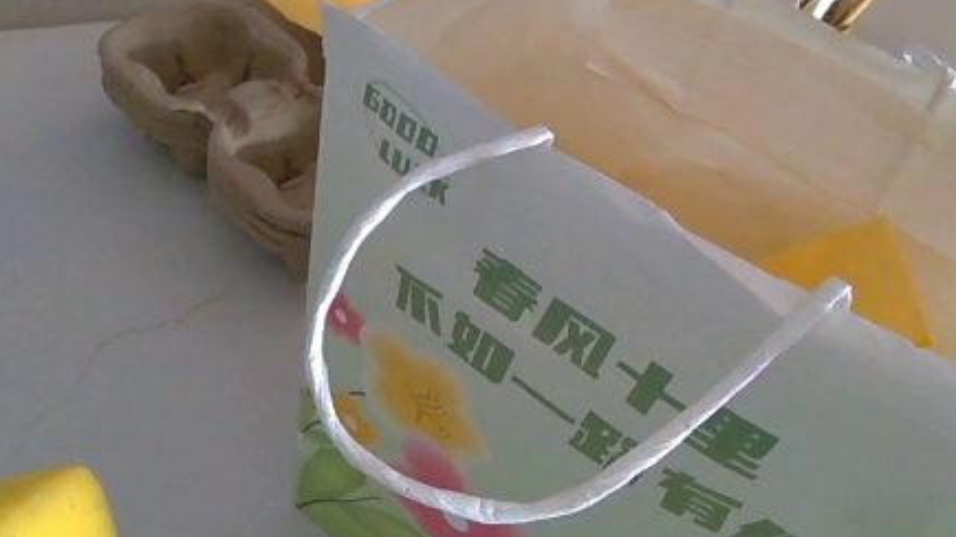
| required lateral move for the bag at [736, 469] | right |
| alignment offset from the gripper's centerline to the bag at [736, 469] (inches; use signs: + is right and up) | [1.9, -3.1] |
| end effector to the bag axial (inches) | 3.5 |
